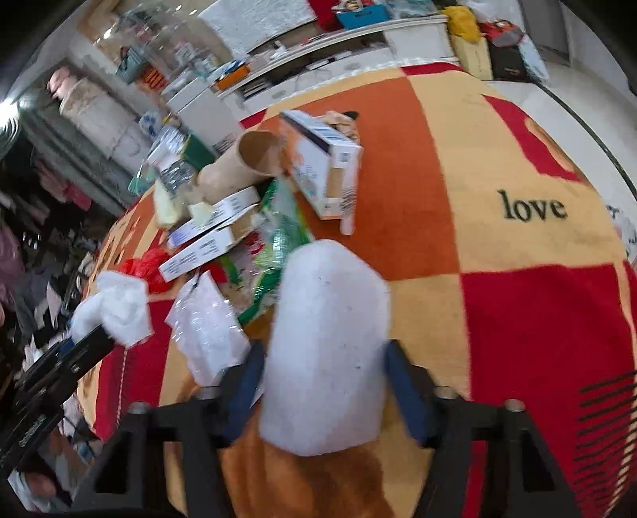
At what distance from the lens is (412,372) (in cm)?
8.3

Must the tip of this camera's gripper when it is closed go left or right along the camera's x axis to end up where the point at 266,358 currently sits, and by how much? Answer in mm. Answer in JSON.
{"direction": "left", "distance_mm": 25}

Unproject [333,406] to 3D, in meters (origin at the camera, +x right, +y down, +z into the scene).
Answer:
(0.005, 0.051, 0.092)

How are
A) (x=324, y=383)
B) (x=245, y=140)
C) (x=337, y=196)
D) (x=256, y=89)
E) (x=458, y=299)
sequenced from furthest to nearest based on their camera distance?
(x=256, y=89), (x=245, y=140), (x=337, y=196), (x=458, y=299), (x=324, y=383)

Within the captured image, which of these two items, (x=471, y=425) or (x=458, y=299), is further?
(x=458, y=299)

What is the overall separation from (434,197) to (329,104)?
236 mm

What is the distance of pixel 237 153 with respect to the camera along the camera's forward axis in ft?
0.578

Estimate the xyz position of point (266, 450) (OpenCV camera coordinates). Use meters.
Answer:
(-0.033, 0.102, 0.123)

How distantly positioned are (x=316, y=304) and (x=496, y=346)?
91 millimetres

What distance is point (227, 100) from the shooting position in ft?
4.201

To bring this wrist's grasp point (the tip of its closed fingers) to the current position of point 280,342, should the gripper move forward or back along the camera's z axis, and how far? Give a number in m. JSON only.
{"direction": "back", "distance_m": 0.030}

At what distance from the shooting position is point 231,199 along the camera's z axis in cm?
18.7

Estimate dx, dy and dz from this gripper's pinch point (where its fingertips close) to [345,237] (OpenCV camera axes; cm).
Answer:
(1.6, -6.7, 3.3)

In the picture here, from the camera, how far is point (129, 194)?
5.755ft

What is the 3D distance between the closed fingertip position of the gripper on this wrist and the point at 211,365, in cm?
7.3

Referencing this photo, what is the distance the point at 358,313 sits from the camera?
103 millimetres

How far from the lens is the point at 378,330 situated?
0.356 feet

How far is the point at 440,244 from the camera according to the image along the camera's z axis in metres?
0.130

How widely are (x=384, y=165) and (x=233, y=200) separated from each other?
5.02 inches

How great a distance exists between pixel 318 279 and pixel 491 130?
0.688 ft

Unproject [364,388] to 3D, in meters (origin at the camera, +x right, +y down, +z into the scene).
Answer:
(0.019, 0.046, 0.100)

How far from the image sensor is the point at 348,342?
0.098 metres

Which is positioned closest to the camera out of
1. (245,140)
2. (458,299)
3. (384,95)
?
(458,299)

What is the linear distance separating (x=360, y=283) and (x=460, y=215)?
8.7cm

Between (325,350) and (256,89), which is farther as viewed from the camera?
(256,89)

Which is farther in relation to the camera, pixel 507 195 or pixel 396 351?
pixel 507 195

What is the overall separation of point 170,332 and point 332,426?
0.644 ft
